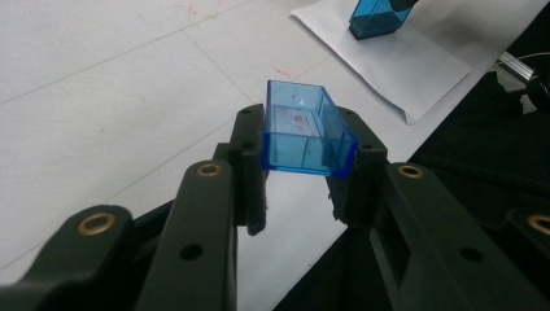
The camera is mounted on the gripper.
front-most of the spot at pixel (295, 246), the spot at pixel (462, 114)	the spot at pixel (295, 246)
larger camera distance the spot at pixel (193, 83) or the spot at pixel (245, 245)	the spot at pixel (193, 83)
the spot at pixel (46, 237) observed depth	15 centimeters
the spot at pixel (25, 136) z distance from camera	17 centimeters
